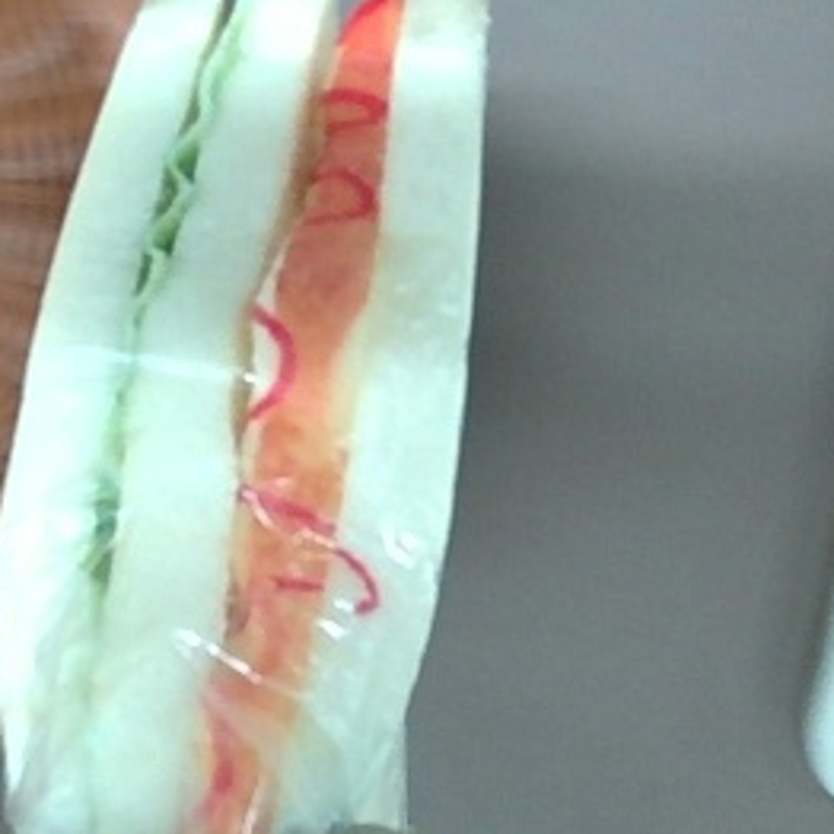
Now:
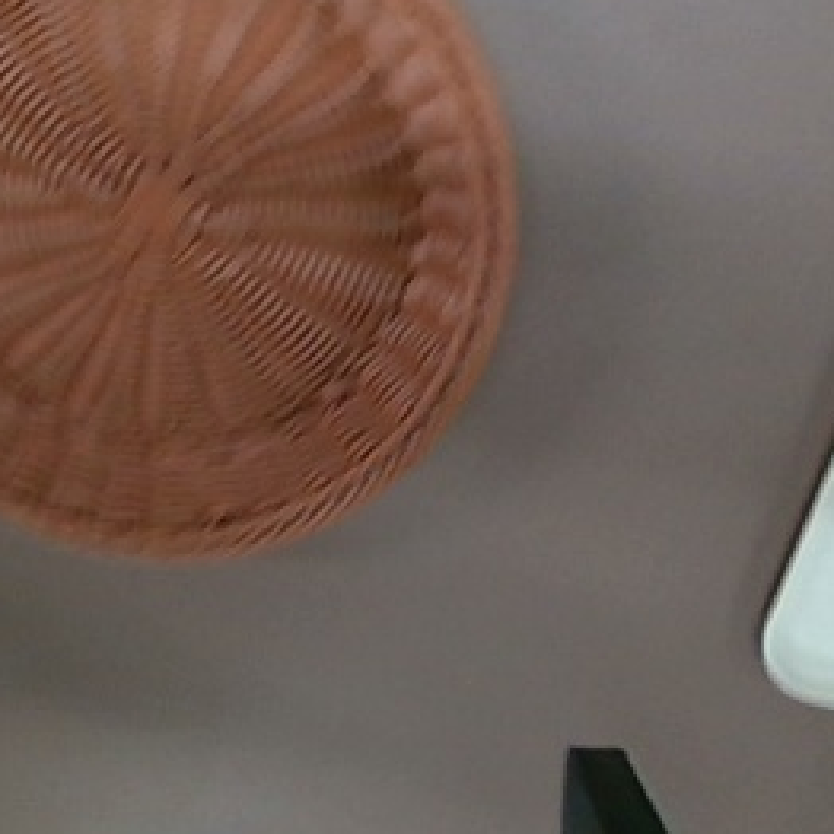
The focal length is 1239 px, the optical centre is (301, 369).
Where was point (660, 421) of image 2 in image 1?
[578, 416]
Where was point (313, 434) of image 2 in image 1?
hidden
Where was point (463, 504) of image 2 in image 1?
hidden
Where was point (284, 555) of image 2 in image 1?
hidden
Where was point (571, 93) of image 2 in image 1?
out of view
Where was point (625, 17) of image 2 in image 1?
out of view
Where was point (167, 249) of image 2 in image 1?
out of view
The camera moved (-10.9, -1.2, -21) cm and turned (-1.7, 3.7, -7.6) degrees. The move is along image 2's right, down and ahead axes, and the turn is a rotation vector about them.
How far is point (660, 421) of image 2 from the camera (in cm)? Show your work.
Same point in image 1: (578, 416)
Lens distortion: small
Without the rotation = (578, 416) rotated by (1.7, -3.7, 7.6) degrees = (489, 409)
Shift in x = 489 - 660 = -171 px
Pixels from centre = 489 - 301 = 188 px
Depth = (focal length * move right - pixels from centre * move ahead) / shift = (1239 * (-10.9) - 188 * (-21)) / (-171) = (-13505.1 - (-3948)) / (-171) = -9557.1 / (-171) = 55.9 cm
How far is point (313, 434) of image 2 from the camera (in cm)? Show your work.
Same point in image 1: hidden, so can't triangulate
Estimated depth ~ 54.5 cm
